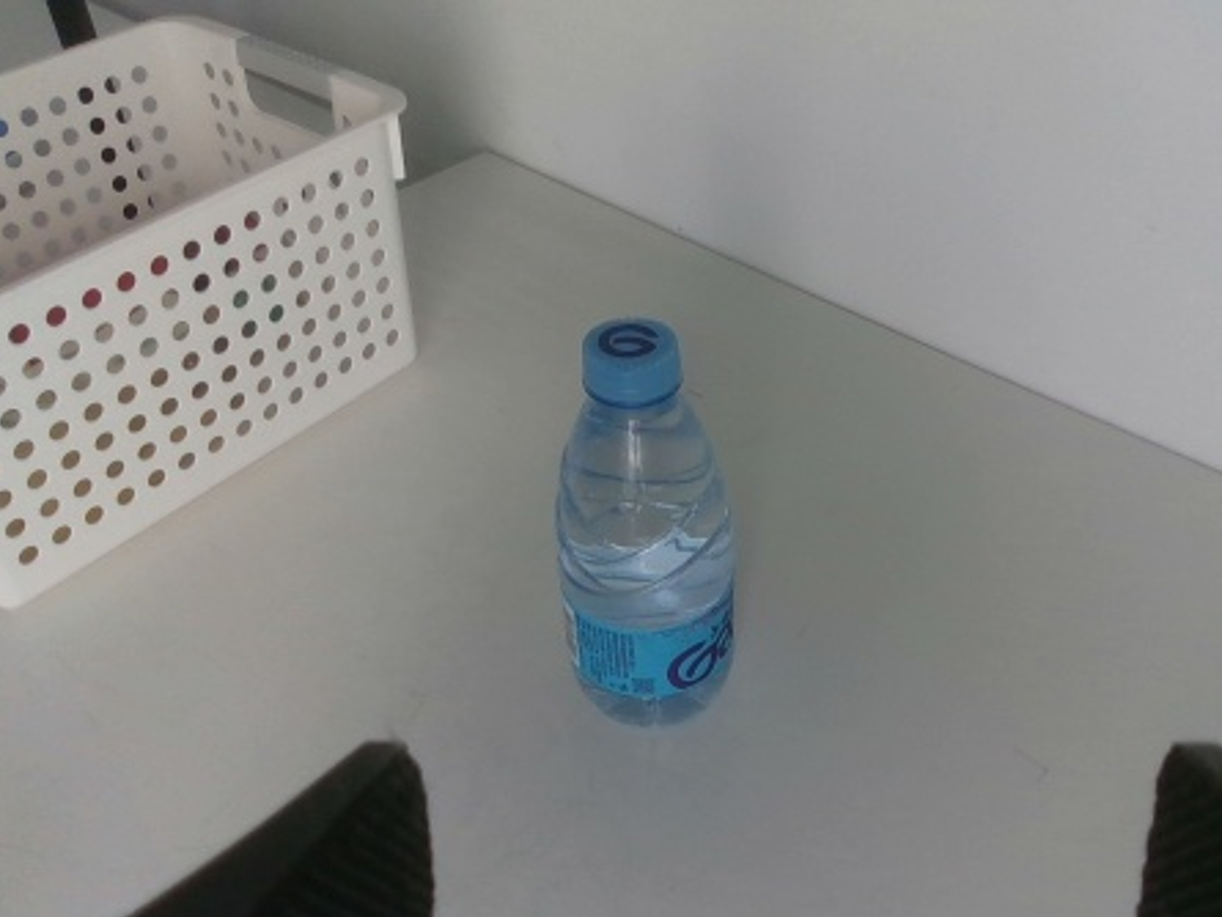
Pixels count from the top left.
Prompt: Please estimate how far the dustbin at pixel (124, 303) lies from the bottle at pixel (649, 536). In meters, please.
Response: Approximately 0.249 meters

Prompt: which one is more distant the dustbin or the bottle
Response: The dustbin

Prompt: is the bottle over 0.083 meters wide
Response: No

